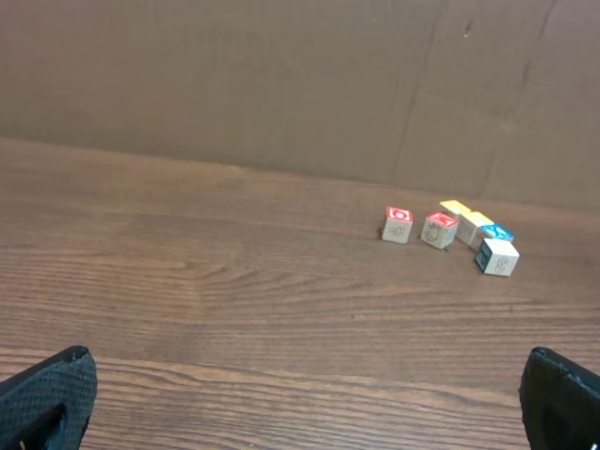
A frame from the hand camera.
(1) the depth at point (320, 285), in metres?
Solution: Roughly 0.393 m.
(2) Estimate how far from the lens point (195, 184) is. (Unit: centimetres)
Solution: Around 54.1 cm.
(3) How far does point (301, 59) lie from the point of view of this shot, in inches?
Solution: Depth: 21.4 in.
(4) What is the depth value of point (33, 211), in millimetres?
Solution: I'd say 433 mm.
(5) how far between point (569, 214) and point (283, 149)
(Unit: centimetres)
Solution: I get 45.8 cm.
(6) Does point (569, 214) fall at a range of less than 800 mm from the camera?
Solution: yep
